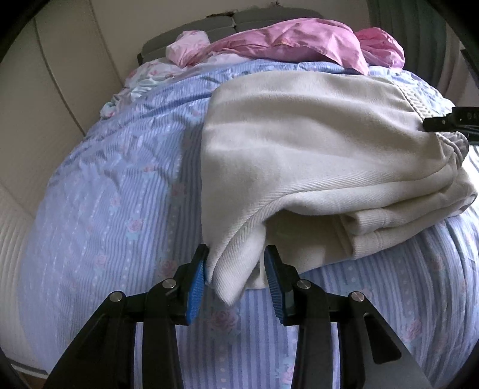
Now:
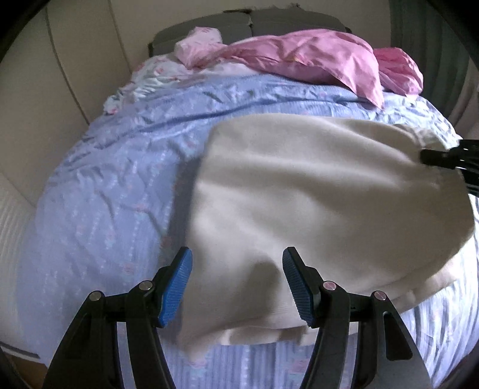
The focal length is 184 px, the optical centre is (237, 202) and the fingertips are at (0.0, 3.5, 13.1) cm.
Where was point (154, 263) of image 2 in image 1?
[164, 213]
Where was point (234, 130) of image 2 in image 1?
[234, 84]
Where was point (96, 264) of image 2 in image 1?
[99, 233]
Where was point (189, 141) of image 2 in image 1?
[193, 111]
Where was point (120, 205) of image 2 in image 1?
[126, 173]
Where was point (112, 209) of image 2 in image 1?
[117, 180]
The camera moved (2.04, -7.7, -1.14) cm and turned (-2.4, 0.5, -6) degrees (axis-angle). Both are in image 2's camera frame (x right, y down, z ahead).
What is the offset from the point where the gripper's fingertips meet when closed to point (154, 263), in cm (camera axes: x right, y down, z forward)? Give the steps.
Match in image 1: (164, 213)
Lens distortion: too large to triangulate
Depth ≈ 19.3 cm
Right of the camera ≈ -9.7 cm
Down from the camera ≈ 7.2 cm
From the fingertips = (right, down, depth) − fingertips = (-9.7, 7.2, 19.3) − (0.0, 3.5, 13.1) = (-9.7, 3.7, 6.2) cm
If I closed now, would that point be between the fingertips? no
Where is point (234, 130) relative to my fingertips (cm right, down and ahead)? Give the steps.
Match in image 1: (234, 84)
Lens distortion: too large to triangulate
Depth ≈ 21.3 cm
Right of the camera ≈ -0.3 cm
Down from the camera ≈ -8.8 cm
From the fingertips = (right, down, depth) − fingertips = (-0.3, -8.8, 21.3) − (0.0, 3.5, 13.1) = (-0.3, -12.3, 8.2) cm
If I closed now, would that point be between the fingertips? no
